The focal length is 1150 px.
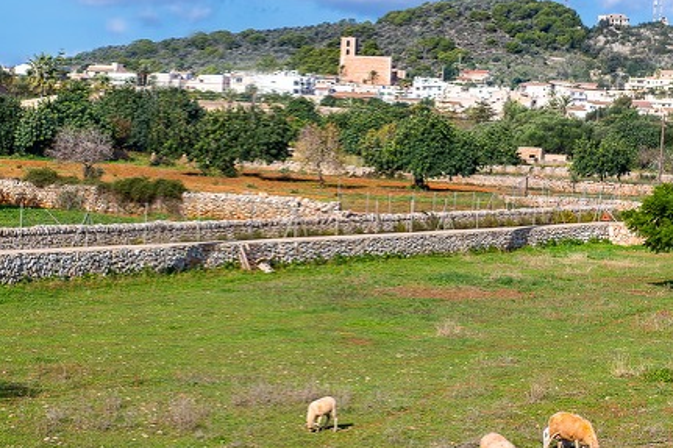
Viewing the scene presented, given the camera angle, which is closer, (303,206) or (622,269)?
(622,269)

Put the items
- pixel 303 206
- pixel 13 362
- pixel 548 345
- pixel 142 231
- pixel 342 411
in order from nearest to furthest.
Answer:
1. pixel 342 411
2. pixel 13 362
3. pixel 548 345
4. pixel 142 231
5. pixel 303 206

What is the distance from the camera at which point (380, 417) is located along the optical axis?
20363 mm

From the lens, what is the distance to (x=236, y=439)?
1860 centimetres

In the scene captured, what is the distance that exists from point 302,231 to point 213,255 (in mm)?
5854

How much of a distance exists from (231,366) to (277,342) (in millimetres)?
3373

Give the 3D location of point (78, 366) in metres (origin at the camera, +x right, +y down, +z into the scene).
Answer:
(-5.48, 3.03, 24.19)

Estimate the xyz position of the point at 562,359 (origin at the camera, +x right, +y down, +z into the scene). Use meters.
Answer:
(5.10, 3.06, 26.24)

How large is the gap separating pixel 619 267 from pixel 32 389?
103 ft

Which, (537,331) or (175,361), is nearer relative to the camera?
(175,361)

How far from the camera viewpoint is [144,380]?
23.0m

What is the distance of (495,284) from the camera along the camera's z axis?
41.3 metres

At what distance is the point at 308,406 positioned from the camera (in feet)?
67.5

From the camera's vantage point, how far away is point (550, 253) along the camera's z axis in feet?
174

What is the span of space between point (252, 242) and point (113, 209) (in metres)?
20.7

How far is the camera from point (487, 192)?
80334 mm

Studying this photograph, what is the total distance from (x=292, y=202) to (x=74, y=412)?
4308 cm

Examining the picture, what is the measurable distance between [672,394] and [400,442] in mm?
6790

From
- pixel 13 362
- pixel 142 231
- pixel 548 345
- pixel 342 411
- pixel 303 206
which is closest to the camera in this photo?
pixel 342 411

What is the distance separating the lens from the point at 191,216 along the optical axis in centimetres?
6125

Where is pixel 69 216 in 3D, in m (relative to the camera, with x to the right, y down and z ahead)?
(-13.10, -0.38, 55.72)

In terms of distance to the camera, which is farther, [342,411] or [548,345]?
[548,345]

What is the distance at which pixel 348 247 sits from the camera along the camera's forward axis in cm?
4630
